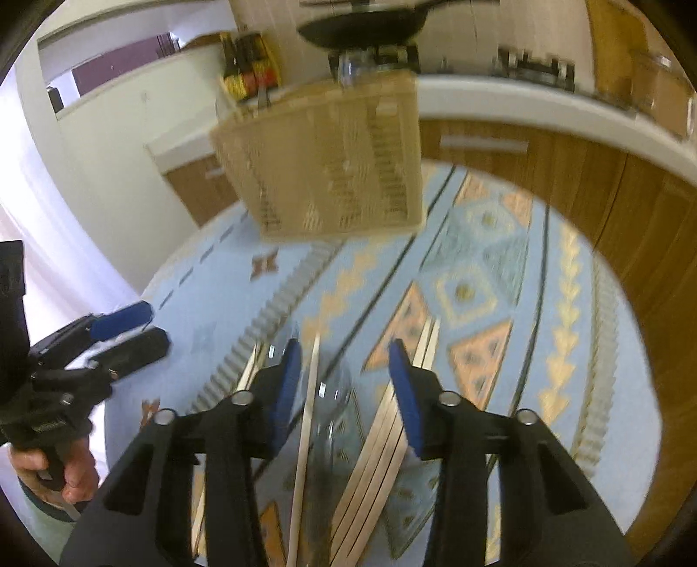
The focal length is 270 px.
<question>Need to know how much deeper the spot at 284,76 is than the spot at 387,472. Give it in cm. Return JSON.</question>
<answer>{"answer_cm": 63.7}</answer>
<question>Need to know how much deeper the spot at 329,327 is than the spot at 390,102. Give it in cm. Return JSON.</question>
<answer>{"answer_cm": 5.6}</answer>
<question>Need to know how much deeper the spot at 336,316 is than the spot at 327,107. Give it in cm. Return JSON.</question>
<answer>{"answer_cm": 5.5}</answer>
<question>Estimate how far from the lens the spot at 488,180 is. Give it in cm. Return JSON.</question>
<answer>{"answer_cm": 29.5}</answer>
